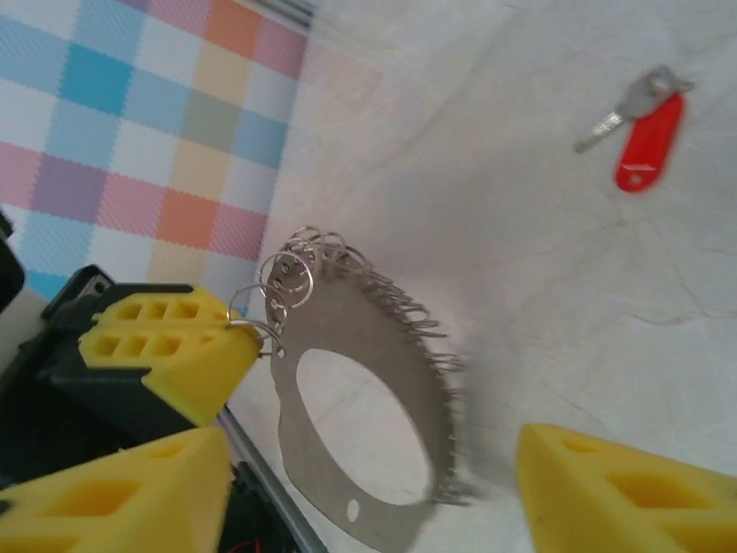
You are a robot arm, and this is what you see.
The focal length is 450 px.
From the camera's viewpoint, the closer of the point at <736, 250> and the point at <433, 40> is the point at <736, 250>.
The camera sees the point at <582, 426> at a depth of 0.213 m.
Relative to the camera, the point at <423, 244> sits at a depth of 0.359 m.
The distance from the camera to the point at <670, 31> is 0.216 m.
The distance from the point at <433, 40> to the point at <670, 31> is 0.234 m.
